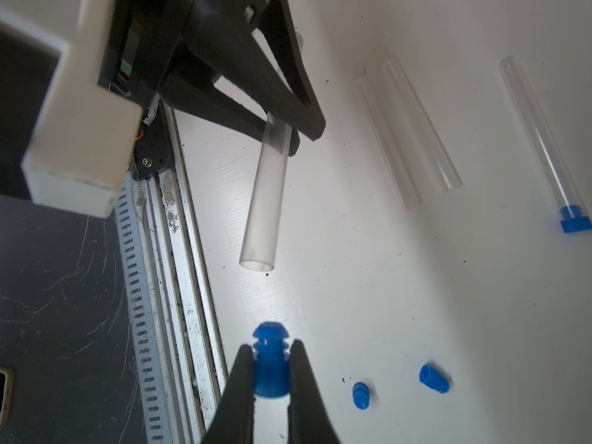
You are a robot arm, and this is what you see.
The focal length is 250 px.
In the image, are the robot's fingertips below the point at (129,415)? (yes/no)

No.

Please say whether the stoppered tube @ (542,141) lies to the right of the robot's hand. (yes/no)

Yes

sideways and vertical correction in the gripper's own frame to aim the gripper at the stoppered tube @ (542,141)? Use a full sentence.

To line the gripper up with the stoppered tube @ (542,141) in its own frame, it should move 0.251 m right and 0.045 m up.

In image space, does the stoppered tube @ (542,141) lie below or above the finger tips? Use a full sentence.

The stoppered tube @ (542,141) appears above the finger tips in the picture.

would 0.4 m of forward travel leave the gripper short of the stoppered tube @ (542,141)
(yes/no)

No

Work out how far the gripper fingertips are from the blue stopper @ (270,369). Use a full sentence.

The separation between the fingertips and the blue stopper @ (270,369) measures 0.009 m.

